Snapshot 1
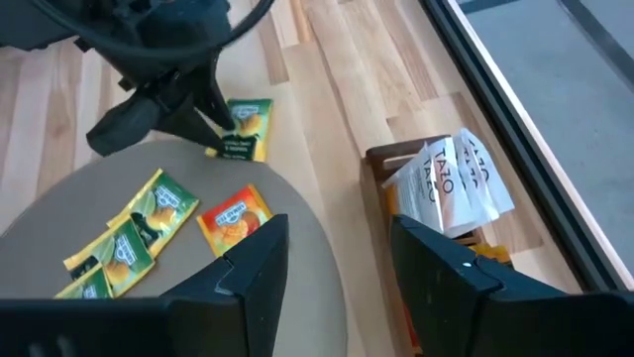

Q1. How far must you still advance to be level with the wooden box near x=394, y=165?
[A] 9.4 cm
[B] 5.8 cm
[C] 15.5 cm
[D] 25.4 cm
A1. [C] 15.5 cm

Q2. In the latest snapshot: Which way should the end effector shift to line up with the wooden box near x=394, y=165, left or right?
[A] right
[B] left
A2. [A] right

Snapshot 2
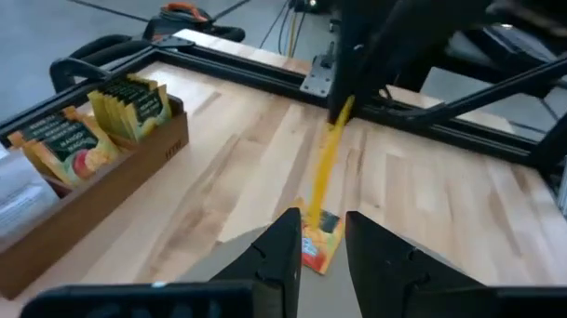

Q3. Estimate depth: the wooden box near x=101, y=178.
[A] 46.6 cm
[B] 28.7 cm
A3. [B] 28.7 cm

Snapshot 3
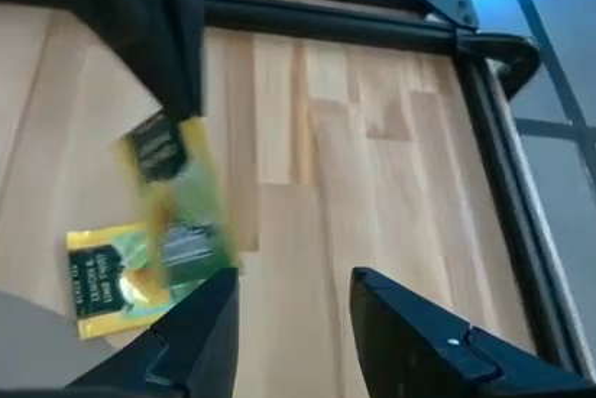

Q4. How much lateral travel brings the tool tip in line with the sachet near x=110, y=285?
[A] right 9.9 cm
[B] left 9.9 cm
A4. [B] left 9.9 cm

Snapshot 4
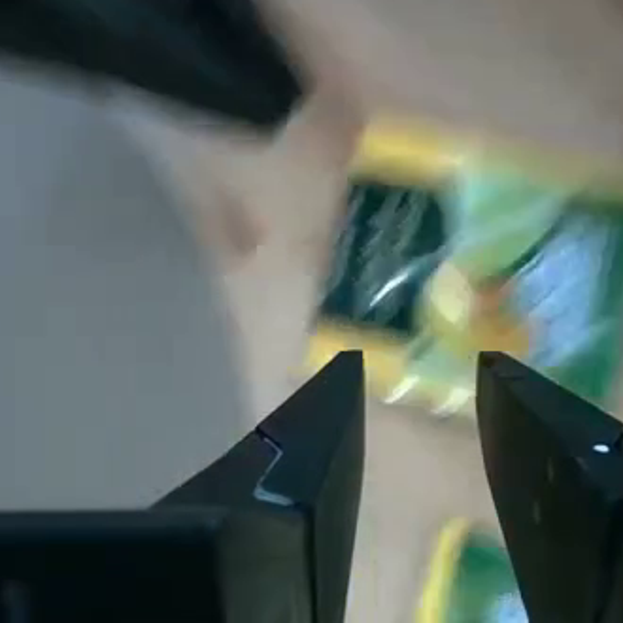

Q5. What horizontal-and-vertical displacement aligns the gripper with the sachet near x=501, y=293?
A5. right 1.9 cm and up 0.3 cm

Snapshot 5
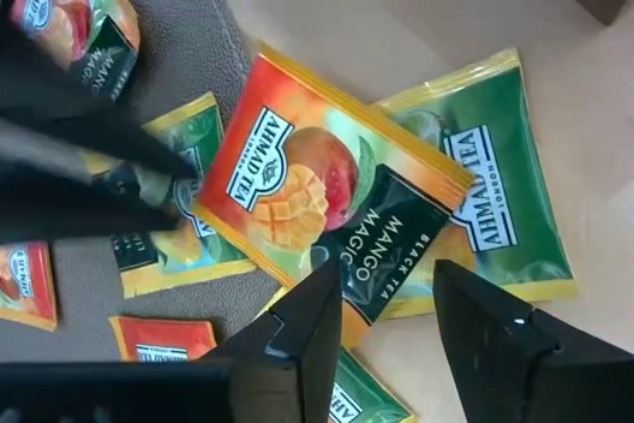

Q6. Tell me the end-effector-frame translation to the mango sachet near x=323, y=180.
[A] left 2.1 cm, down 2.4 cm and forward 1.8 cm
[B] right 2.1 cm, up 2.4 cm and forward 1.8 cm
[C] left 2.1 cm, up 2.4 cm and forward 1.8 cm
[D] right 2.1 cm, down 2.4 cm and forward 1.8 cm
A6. [C] left 2.1 cm, up 2.4 cm and forward 1.8 cm

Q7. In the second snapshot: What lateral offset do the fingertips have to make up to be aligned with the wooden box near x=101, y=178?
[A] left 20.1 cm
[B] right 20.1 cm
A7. [A] left 20.1 cm

